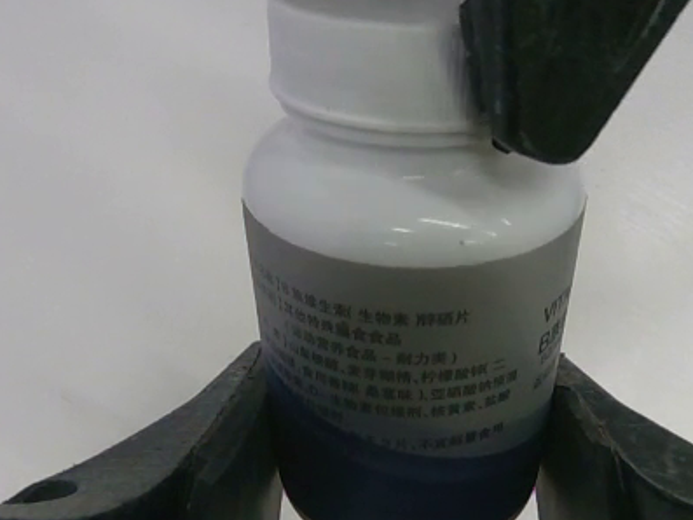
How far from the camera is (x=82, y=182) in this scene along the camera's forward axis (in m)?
0.476

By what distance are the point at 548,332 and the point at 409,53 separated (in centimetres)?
4.8

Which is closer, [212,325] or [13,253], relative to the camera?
[212,325]

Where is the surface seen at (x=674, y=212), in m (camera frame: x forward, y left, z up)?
(0.373, -0.187, 0.028)

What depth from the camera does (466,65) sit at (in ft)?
0.260

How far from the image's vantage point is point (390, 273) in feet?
0.280

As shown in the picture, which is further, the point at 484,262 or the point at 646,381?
the point at 646,381

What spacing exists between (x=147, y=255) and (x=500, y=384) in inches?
15.03

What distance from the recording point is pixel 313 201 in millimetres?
87

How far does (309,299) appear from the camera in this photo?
3.65 inches

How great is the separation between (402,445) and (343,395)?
0.039 feet

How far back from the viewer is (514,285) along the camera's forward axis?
89 millimetres

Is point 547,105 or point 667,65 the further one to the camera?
point 667,65

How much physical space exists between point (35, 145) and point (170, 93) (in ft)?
0.329

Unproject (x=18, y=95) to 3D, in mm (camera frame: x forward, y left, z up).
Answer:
(508, 227, 115)

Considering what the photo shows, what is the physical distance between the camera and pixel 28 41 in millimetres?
518

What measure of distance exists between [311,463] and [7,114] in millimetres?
476

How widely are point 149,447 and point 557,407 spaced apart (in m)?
0.062

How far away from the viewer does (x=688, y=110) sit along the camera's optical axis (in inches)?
15.17

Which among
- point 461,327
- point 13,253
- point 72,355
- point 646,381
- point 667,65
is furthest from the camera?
point 13,253

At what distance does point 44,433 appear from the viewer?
0.437m

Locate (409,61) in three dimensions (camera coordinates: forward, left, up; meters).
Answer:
(0.078, -0.007, 0.022)

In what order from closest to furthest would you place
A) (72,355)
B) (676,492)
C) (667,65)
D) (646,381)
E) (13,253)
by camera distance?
(676,492)
(646,381)
(667,65)
(72,355)
(13,253)
